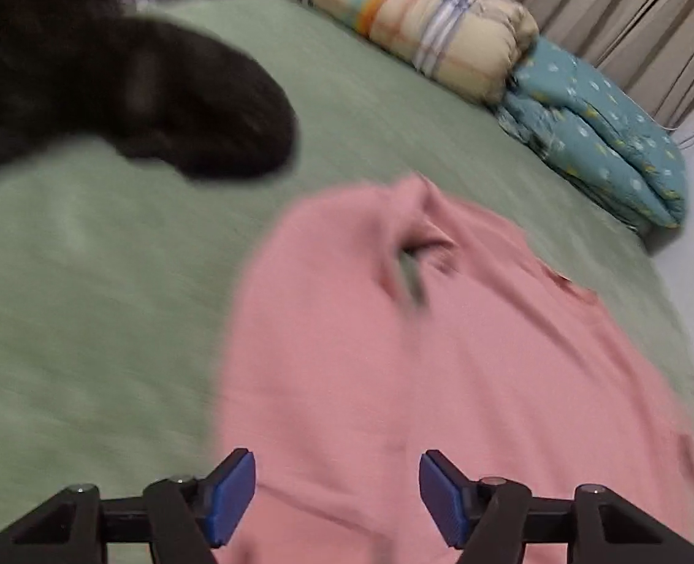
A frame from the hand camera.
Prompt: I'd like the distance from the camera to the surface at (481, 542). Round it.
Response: 0.07 m

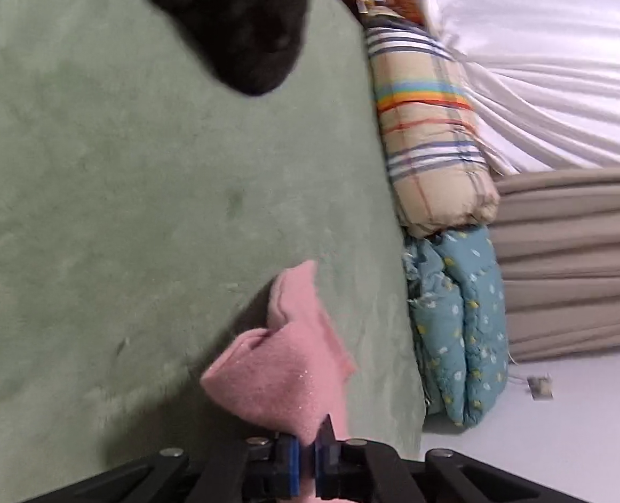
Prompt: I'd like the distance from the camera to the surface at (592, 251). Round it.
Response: 1.41 m

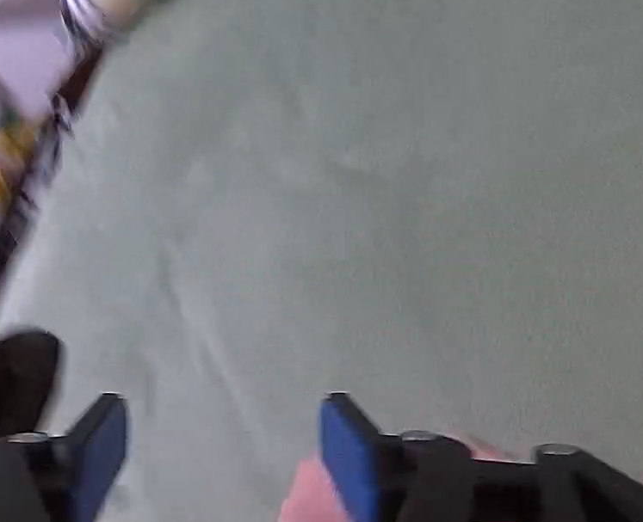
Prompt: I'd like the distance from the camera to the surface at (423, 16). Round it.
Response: 0.42 m

